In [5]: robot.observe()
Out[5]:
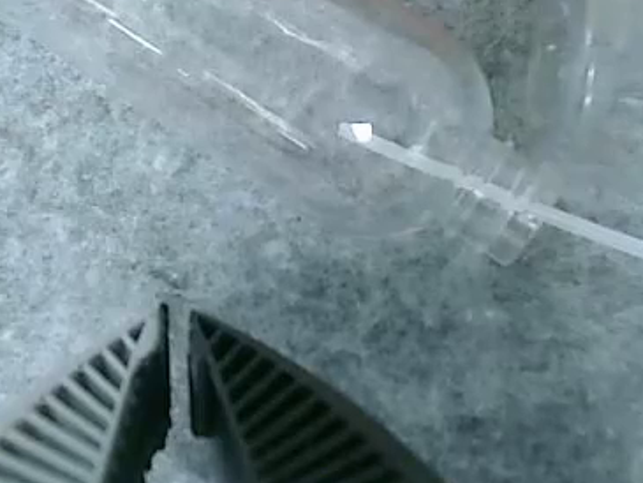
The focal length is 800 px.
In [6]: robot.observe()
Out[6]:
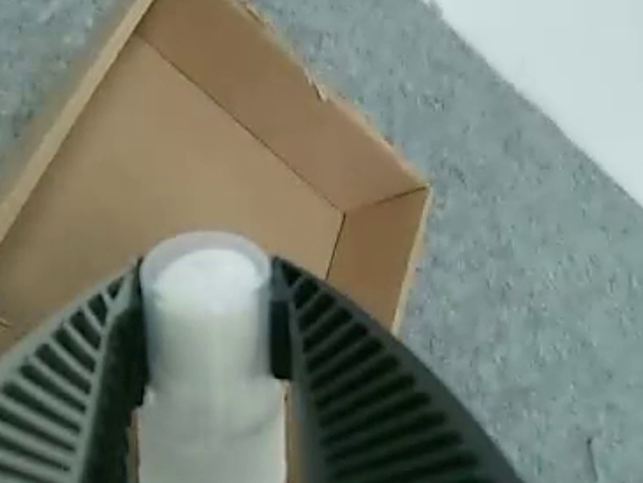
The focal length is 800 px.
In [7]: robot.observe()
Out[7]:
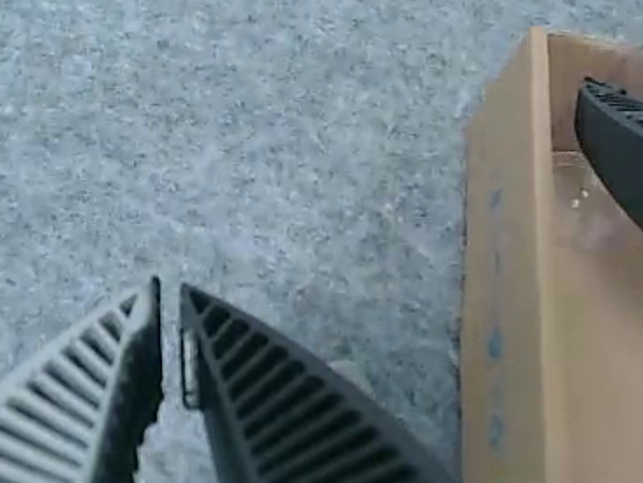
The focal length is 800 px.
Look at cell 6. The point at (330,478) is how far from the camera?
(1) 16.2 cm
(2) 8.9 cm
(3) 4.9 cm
2
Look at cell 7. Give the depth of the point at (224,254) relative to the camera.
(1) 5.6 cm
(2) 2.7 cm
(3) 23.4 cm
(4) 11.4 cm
3
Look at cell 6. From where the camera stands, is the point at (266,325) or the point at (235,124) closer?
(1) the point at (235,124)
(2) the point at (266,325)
2
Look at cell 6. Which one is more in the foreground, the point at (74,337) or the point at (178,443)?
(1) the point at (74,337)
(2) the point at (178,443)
1
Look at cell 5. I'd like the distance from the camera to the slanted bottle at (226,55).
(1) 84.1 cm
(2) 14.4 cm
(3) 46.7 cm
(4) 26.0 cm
2
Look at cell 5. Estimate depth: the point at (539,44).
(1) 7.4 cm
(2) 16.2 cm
2
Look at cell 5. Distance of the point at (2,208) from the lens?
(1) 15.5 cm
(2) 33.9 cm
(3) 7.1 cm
1
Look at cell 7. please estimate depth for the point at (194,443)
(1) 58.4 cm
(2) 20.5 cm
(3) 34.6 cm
2
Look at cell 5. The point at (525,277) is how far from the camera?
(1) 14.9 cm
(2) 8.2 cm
1
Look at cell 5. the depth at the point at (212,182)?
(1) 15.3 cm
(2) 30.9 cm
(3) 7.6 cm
1
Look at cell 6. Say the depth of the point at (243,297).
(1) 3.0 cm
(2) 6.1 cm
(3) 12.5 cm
3
